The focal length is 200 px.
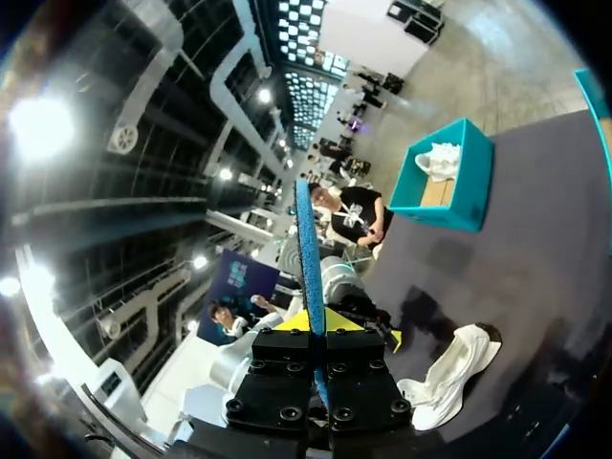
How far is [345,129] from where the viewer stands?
6475mm

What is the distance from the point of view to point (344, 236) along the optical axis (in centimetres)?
186.2

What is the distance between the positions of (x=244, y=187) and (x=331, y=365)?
7.704 m

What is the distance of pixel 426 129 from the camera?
2.395 m

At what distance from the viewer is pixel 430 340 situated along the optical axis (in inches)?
17.72

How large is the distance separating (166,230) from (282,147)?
5065mm

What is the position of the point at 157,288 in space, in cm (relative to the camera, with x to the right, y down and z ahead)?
(-508.0, 166.7, 463.3)

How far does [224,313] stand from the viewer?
1.653 metres

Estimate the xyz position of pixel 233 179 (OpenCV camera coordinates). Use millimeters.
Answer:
(-3205, -2091, 6863)

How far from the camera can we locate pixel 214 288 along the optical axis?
180.2cm

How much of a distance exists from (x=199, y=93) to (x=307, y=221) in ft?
19.918

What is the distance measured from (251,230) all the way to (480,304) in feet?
21.699

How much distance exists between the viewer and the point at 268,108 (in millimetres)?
6461

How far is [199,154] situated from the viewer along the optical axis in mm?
5013

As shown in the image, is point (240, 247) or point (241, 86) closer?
point (241, 86)

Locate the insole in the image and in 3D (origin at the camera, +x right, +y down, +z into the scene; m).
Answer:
(308, 239), at (-0.005, 0.002, 0.092)

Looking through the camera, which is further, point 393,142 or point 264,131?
point 264,131
